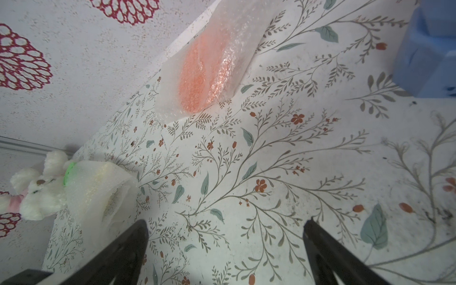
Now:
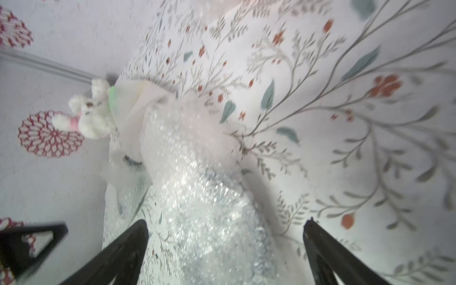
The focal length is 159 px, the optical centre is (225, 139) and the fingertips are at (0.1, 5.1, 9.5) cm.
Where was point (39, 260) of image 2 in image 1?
out of view
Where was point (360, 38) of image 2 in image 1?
[248, 156]
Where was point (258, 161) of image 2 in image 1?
[199, 236]
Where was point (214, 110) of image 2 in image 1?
[168, 191]
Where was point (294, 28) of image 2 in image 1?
[218, 141]
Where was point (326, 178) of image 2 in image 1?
[239, 248]
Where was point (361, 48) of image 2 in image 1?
[249, 162]
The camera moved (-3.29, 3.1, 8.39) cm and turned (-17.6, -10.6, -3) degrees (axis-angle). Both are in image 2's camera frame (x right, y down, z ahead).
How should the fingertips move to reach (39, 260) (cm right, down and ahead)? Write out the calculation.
In image 1: out of view, so can't triangulate
Depth ≈ 19.6 cm
Right of the camera ≈ -22.9 cm
Down from the camera ≈ 13.8 cm
Offset = (right, down, depth) - fingertips = (-22.9, 13.8, 19.6) - (0.1, 5.1, 9.5) = (-23.0, 8.7, 10.1) cm
Would closing now pinch that exact spot? no
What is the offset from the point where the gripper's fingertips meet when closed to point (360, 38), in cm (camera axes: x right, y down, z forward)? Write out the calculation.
In image 1: (248, 156)
Lens distortion: small
With the camera's turn undone = (248, 156) rotated by (17.6, 10.6, 3) degrees = (280, 108)
Shift in x = 280 - 360 = -80 px
Pixels from centre = 280 - 225 = 55 px
Depth = (focal length · move right - pixels from centre · move ahead) / shift = (159 · (-3.29) - 55 · 8.39) / (-80) = (-523.11 - 461.45) / (-80) = -984.56 / (-80) = 12.3 cm
Right of the camera ≈ 10.5 cm
Down from the camera ≈ -7.3 cm
Offset = (right, down, depth) - fingertips = (10.5, -7.3, 12.3) - (0.1, 5.1, 9.5) = (10.4, -12.4, 2.8) cm
Would closing now pinch that exact spot? no
